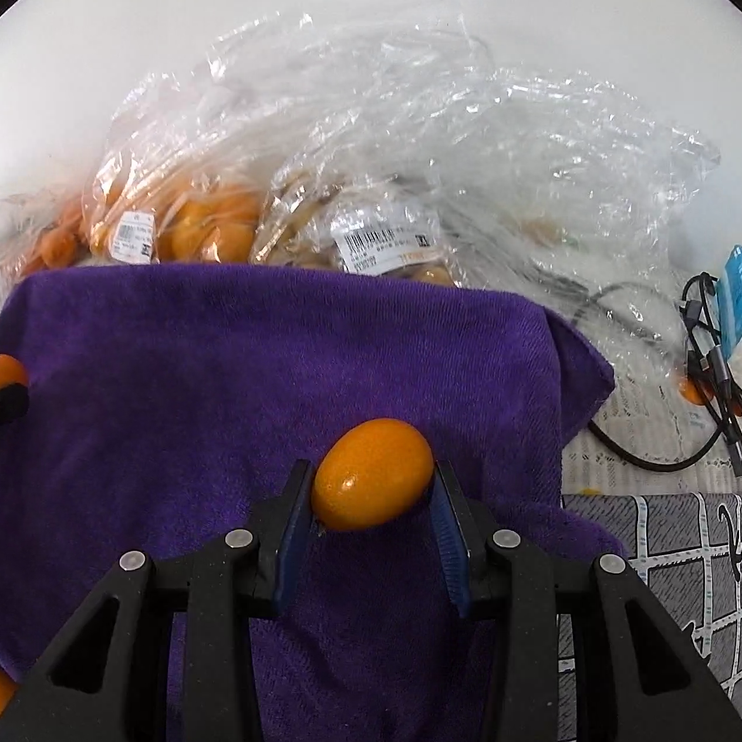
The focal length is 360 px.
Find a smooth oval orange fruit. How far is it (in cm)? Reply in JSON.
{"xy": [376, 472], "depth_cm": 10.2}
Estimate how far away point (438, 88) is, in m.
0.158
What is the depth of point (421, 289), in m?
0.142
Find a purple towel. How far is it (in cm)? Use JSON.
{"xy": [181, 388], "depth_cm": 15.2}
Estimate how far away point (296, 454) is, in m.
0.135
